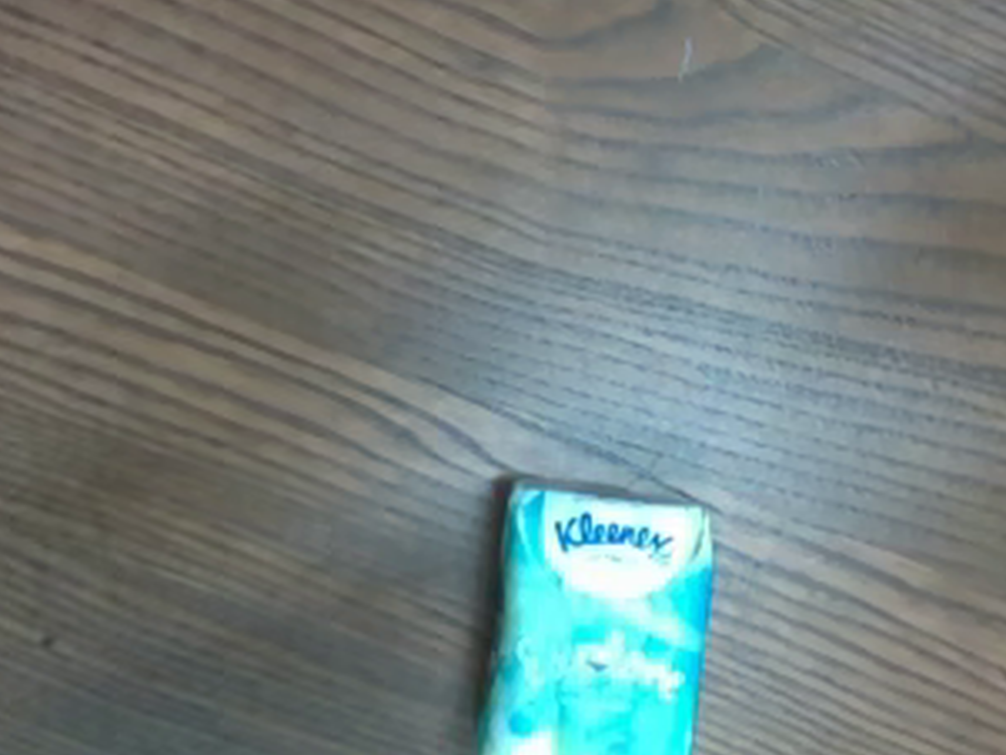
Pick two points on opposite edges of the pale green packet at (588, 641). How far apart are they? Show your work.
Actual size: about 5.1 cm
Edges: (501, 632), (703, 654)
Size in the image = sqrt((703 - 501)^2 + (654 - 632)^2) = 203 px
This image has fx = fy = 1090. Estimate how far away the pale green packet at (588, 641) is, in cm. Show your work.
Depth = focal length * actual size / size in the image = 1090 * 5.1 / 203 = 27.4 cm
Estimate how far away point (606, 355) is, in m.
0.294
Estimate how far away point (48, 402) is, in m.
0.276
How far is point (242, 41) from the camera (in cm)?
27.7
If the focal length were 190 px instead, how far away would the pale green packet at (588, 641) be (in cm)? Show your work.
Depth = focal length * actual size / size in the image = 190 * 5.1 / 203 = 4.8 cm
